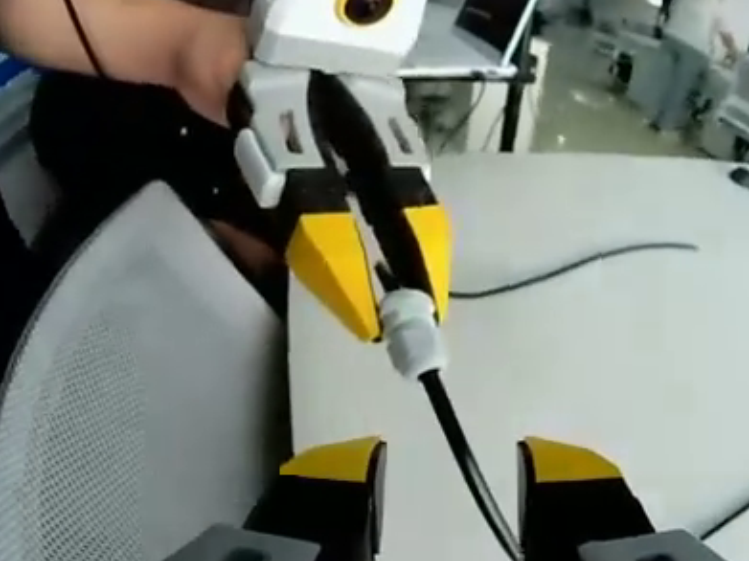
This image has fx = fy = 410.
For my lab report, what is the width of the gland in cm? approximately 1.7 cm
Depth to the gland, please. Answer in cm. approximately 12.2 cm
